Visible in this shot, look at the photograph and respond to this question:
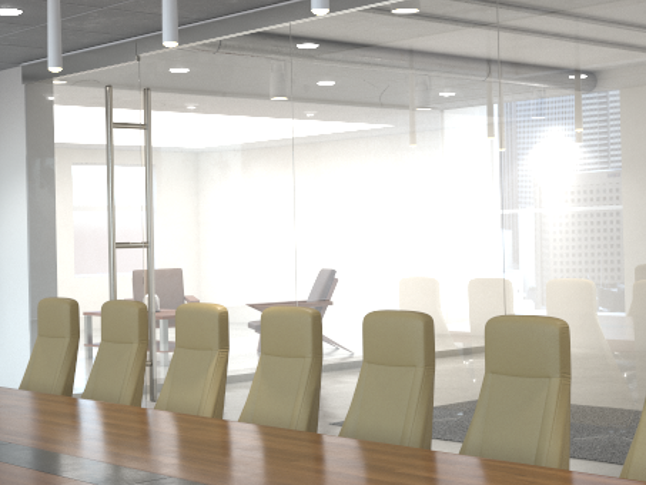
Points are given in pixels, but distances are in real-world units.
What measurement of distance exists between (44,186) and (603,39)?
21.2 feet

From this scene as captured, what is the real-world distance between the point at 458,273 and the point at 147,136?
145 inches

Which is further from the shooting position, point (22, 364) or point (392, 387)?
point (22, 364)

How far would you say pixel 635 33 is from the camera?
706cm

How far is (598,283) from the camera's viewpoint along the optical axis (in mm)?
7292

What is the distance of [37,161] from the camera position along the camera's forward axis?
12146mm

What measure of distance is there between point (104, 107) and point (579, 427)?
5620mm

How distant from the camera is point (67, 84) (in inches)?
461

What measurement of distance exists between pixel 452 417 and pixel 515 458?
282 cm

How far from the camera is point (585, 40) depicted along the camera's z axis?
24.0ft

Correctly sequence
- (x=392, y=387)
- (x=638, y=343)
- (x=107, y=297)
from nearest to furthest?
1. (x=392, y=387)
2. (x=638, y=343)
3. (x=107, y=297)

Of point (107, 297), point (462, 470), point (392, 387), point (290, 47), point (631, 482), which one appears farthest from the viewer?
point (107, 297)

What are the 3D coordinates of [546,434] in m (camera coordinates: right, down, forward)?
(0.93, 0.80, 5.26)

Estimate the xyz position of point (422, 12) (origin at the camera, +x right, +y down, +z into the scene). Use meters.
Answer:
(0.66, -1.52, 8.30)

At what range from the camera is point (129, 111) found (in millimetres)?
10950

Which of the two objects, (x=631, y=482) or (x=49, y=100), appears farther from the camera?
(x=49, y=100)

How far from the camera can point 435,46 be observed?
324 inches

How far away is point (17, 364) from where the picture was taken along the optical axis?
12570 millimetres

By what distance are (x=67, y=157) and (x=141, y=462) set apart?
709cm

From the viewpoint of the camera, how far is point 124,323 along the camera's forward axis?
7786 millimetres

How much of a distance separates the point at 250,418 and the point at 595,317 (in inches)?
83.2

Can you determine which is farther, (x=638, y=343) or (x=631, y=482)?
(x=638, y=343)

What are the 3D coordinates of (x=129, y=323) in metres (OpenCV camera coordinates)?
(-1.18, 0.49, 7.75)
